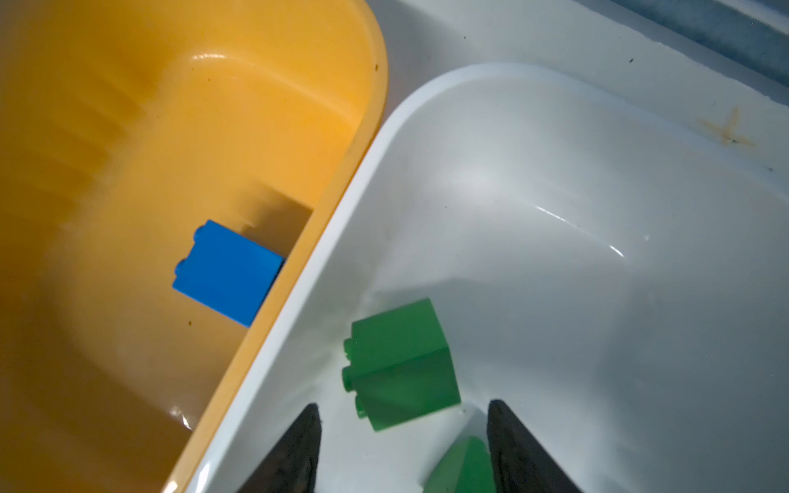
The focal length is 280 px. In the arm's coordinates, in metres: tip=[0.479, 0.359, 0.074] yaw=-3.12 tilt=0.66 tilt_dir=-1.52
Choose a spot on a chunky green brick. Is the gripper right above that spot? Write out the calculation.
Chunky green brick: at (398, 374)
Going straight down, the gripper lands at: (399, 399)
Error right in the image ~ 0.000 m
Error up in the image ~ 0.010 m
Image right, in the arm's axes = (cos(yaw), sin(yaw)) = (cos(-3.12), sin(-3.12)) = (-1.000, -0.022)
Image up, in the arm's axes = (-sin(yaw), cos(yaw)) = (0.022, -1.000)
Move = error right * image right + error up * image up = 0.000 * (-1.000, -0.022) + 0.010 * (0.022, -1.000) = (0.000, -0.010) m
New position = tip + move = (0.479, 0.359) + (0.000, -0.010) = (0.479, 0.349) m
Length of the move = sqrt(0.000**2 + (-0.010)**2) = 0.010 m
Lined up (within 0.02 m)? 0.010 < 0.02, so yes
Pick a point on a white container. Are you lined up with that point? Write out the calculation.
White container: at (590, 240)
Going straight down, the gripper lands at: (399, 399)
Error right in the image ~ 0.100 m
Error up in the image ~ 0.067 m
Image right, in the arm's axes = (cos(yaw), sin(yaw)) = (cos(-3.12), sin(-3.12)) = (-1.000, -0.022)
Image up, in the arm's axes = (-sin(yaw), cos(yaw)) = (0.022, -1.000)
Move = error right * image right + error up * image up = 0.100 * (-1.000, -0.022) + 0.067 * (0.022, -1.000) = (-0.099, -0.069) m
New position = tip + move = (0.479, 0.359) + (-0.099, -0.069) = (0.380, 0.290) m
Length of the move = sqrt((-0.099)**2 + (-0.069)**2) = 0.121 m
Lined up (within 0.02 m)? 0.121 >= 0.02, so no
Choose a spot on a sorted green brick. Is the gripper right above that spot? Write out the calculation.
Sorted green brick: at (464, 469)
Going straight down, the gripper lands at: (399, 399)
Error right in the image ~ 0.029 m
Error up in the image ~ -0.034 m
Image right, in the arm's axes = (cos(yaw), sin(yaw)) = (cos(-3.12), sin(-3.12)) = (-1.000, -0.022)
Image up, in the arm's axes = (-sin(yaw), cos(yaw)) = (0.022, -1.000)
Move = error right * image right + error up * image up = 0.029 * (-1.000, -0.022) + (-0.034) * (0.022, -1.000) = (-0.030, 0.033) m
New position = tip + move = (0.479, 0.359) + (-0.030, 0.033) = (0.449, 0.392) m
Length of the move = sqrt((-0.030)**2 + 0.033**2) = 0.045 m
Lined up (within 0.02 m)? 0.045 >= 0.02, so no
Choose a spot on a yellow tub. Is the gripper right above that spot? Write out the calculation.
Yellow tub: at (179, 114)
Going straight down, the gripper lands at: (399, 399)
Error right in the image ~ -0.128 m
Error up in the image ~ 0.141 m
Image right, in the arm's axes = (cos(yaw), sin(yaw)) = (cos(-3.12), sin(-3.12)) = (-1.000, -0.022)
Image up, in the arm's axes = (-sin(yaw), cos(yaw)) = (0.022, -1.000)
Move = error right * image right + error up * image up = -0.128 * (-1.000, -0.022) + 0.141 * (0.022, -1.000) = (0.131, -0.138) m
New position = tip + move = (0.479, 0.359) + (0.131, -0.138) = (0.610, 0.221) m
Length of the move = sqrt(0.131**2 + (-0.138)**2) = 0.190 m
Lined up (within 0.02 m)? 0.190 >= 0.02, so no
